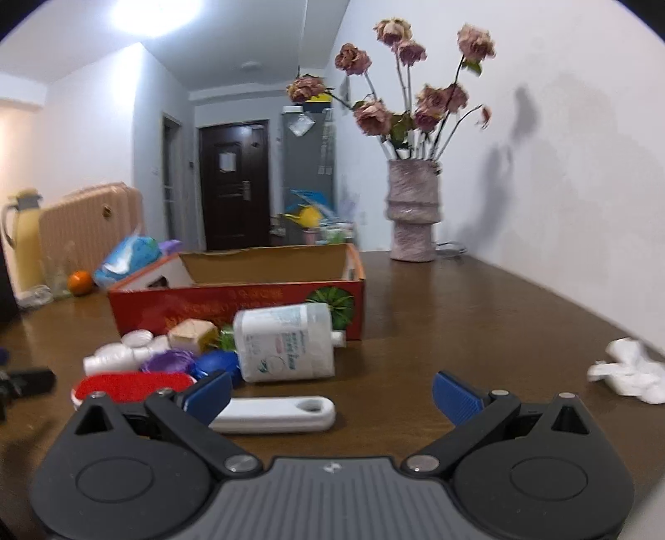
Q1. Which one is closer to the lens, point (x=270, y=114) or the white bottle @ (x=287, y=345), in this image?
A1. The white bottle @ (x=287, y=345).

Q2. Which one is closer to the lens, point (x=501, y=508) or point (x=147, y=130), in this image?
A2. Point (x=501, y=508).

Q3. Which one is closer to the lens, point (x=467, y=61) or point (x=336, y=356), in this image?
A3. Point (x=336, y=356).

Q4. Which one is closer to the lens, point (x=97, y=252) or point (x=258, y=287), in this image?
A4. Point (x=258, y=287).

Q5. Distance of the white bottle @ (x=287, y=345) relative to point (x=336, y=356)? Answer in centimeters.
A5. Approximately 7.8 centimetres.

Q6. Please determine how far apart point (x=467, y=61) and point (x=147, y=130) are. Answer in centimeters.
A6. Approximately 333.9 centimetres.

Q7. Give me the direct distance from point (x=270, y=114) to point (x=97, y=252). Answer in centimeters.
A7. Approximately 467.2 centimetres.

